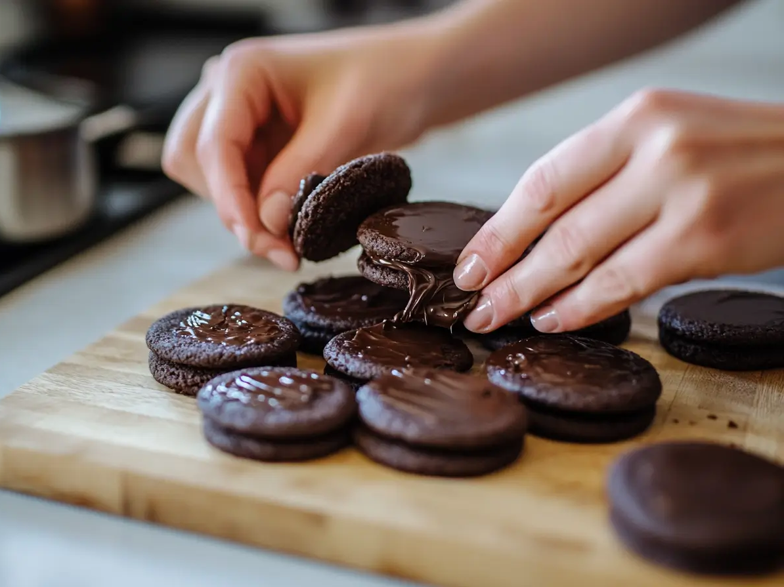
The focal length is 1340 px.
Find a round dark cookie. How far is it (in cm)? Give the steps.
Pixel: (434, 456)
Endpoints: (358, 448), (513, 462)
Apparent span = √((513 − 358)² + (462 − 448)²) = 156 px
Actual span ≈ 5.1 cm
Depth = focal length × actual span ÷ apparent span = 1340 × 5.1 ÷ 156 = 43.8 cm
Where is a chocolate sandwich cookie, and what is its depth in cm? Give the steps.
Pixel: (578, 387)
Endpoints: (486, 362), (654, 408)
Apparent span = √((654 − 486)² + (408 − 362)²) = 174 px
Actual span ≈ 6.0 cm
Depth = focal length × actual span ÷ apparent span = 1340 × 6.0 ÷ 174 = 46.2 cm
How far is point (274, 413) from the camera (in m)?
0.44
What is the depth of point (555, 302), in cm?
48.8
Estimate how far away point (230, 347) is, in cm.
49.0
